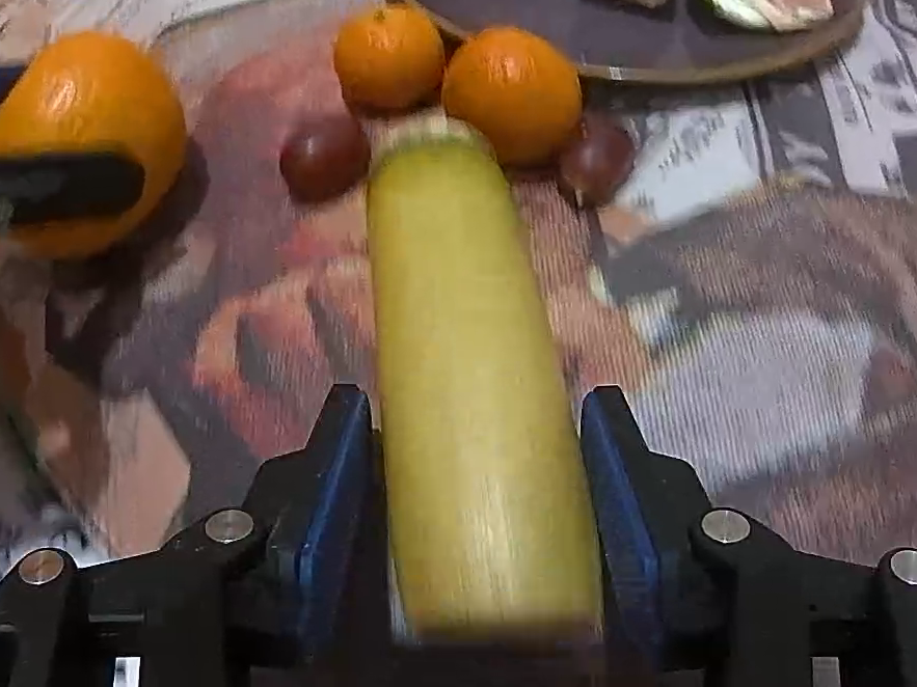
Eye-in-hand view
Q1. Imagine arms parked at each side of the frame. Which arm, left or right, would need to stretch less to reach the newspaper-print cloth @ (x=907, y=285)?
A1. Right

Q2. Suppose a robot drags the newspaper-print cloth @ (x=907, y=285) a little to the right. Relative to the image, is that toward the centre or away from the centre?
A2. Away from the centre

